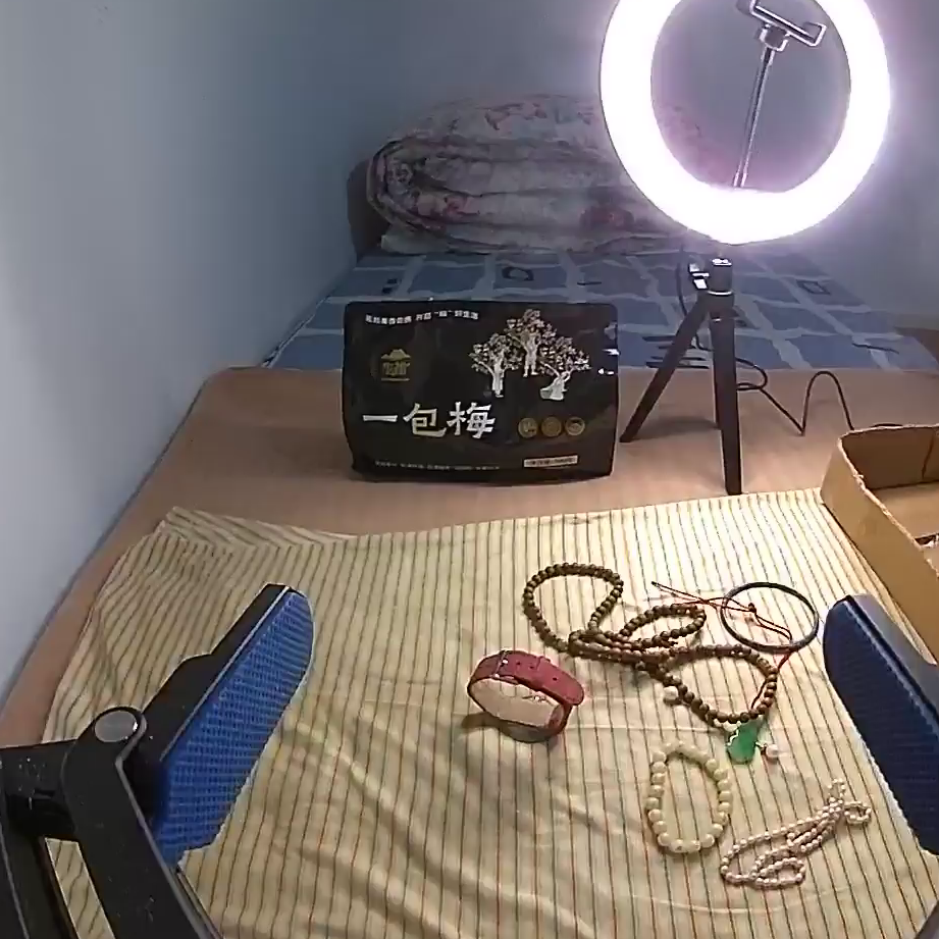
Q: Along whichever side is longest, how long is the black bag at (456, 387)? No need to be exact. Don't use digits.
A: Twenty-three centimetres
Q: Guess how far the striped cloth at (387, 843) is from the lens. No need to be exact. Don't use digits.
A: Twenty-five centimetres
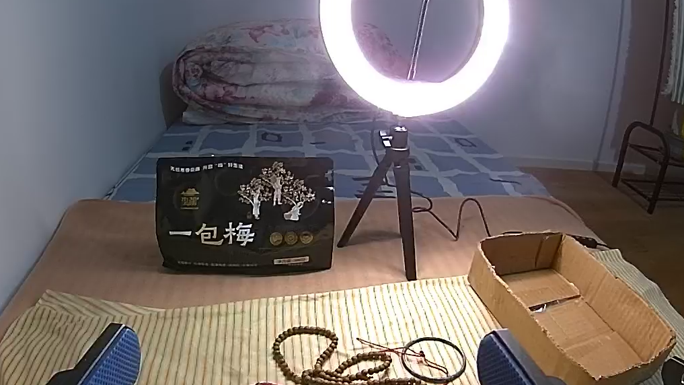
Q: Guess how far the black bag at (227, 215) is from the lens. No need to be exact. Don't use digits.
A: Fifty-two centimetres
